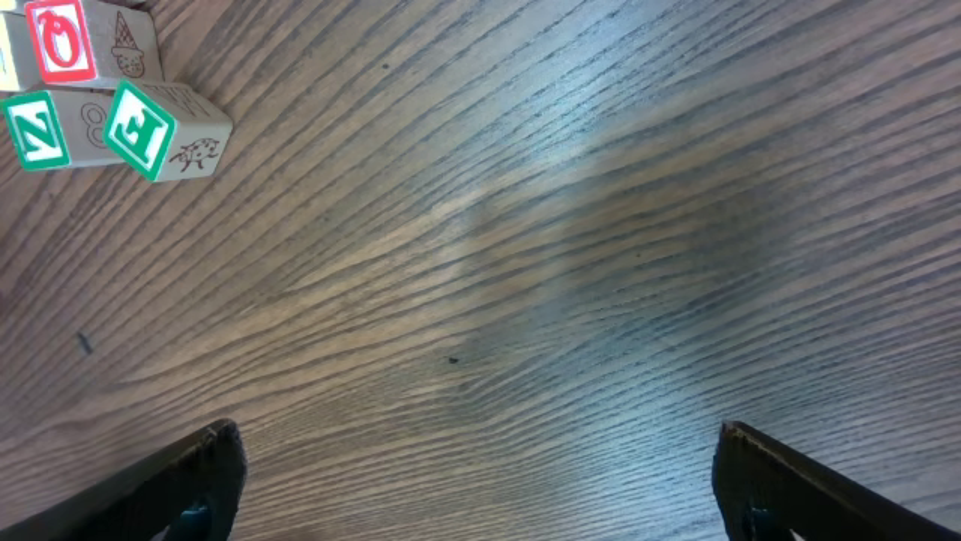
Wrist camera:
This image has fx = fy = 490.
Prompt: The red-faced cube at column 95, row 36 - right of the hand or not?
Response: Nope.

Prompt: Distance of the red-faced cube at column 95, row 36 from the lens?
Response: Roughly 7.3 inches.

